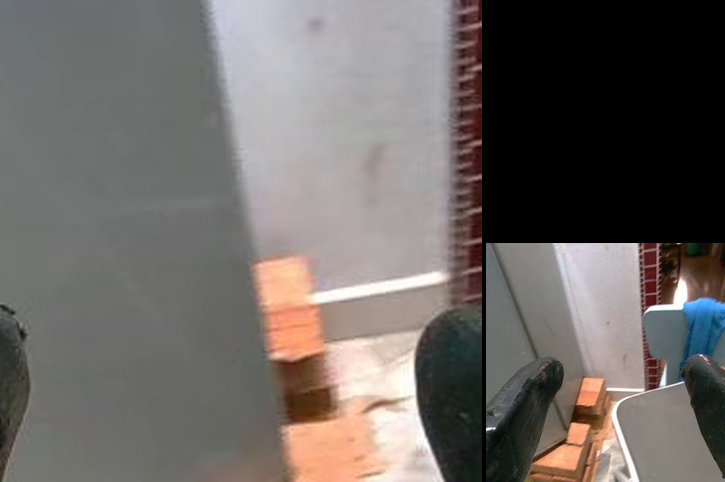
### Looking at this photo, what's the depth of point 367,74?
998 millimetres

### What is the depth value of point 477,169?
1063 millimetres

### Let me know the depth of point 417,116.
1038 millimetres

### Which of the two, point 454,480 or point 348,154, is further from the camera?
point 348,154

### Depth estimate for point 473,95, please.
1002 millimetres

### What's the distance between point 464,103 and point 417,116?
59 millimetres

### Say the depth of point 464,103.
1011 millimetres

### Distance between point 367,74 and point 454,480 please
943 millimetres

